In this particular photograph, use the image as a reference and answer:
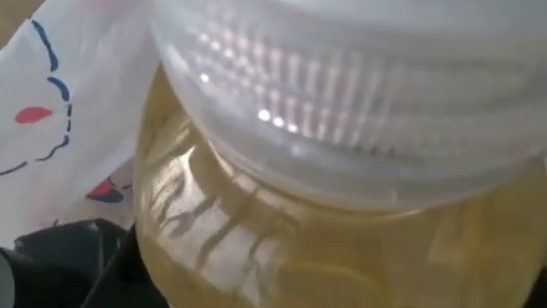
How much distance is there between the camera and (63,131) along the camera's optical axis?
14.9 cm

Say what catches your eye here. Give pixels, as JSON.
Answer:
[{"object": "bottle", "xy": [344, 266]}]

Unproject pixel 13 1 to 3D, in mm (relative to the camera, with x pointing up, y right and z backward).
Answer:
(123, -210, -331)

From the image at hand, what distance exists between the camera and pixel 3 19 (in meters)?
0.323

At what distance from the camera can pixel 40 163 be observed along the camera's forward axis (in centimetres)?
15.4

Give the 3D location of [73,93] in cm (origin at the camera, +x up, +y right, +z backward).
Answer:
(2.1, -7.0, -14.2)

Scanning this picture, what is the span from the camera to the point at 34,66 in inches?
5.23

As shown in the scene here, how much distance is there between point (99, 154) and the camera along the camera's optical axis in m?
0.170

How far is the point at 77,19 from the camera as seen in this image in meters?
0.132

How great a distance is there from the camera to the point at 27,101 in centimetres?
13.6

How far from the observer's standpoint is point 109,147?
170 millimetres
